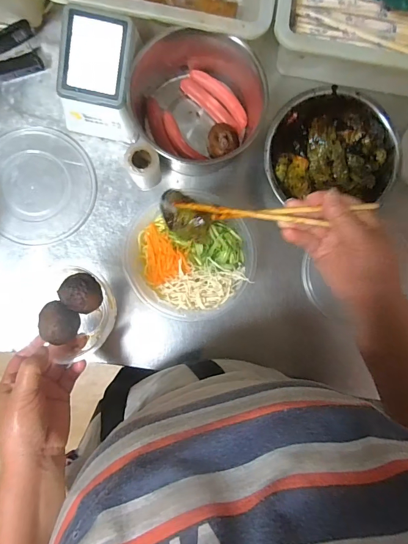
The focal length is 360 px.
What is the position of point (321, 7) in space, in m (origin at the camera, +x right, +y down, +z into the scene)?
(0.161, -0.362, 0.496)

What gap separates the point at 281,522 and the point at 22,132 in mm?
558

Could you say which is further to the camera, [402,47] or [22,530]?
[402,47]

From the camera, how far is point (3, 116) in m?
0.52

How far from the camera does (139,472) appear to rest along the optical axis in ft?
0.83

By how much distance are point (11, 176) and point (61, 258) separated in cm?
13.4

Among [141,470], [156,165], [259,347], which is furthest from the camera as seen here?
[259,347]

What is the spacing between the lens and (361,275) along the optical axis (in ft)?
1.13

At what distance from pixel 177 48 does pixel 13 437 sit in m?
0.50

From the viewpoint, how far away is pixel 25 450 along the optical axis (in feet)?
1.10

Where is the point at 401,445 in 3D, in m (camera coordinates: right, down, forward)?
(0.144, 0.127, 0.264)

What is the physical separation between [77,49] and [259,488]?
673 mm

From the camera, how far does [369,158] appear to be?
51.4cm

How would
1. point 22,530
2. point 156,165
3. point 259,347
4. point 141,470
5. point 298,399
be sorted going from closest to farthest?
point 141,470
point 298,399
point 22,530
point 156,165
point 259,347

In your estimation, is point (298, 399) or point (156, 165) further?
point (156, 165)

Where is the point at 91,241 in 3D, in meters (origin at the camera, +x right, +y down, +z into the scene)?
(-0.164, -0.044, 0.527)

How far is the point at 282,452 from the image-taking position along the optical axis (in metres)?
0.26

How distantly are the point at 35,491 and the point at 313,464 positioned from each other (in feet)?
0.85

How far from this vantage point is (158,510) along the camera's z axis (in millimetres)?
234

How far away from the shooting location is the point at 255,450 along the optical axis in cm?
26.2

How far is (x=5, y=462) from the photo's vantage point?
1.094 ft

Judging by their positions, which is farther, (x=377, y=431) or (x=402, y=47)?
(x=402, y=47)

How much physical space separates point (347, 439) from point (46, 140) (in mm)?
528
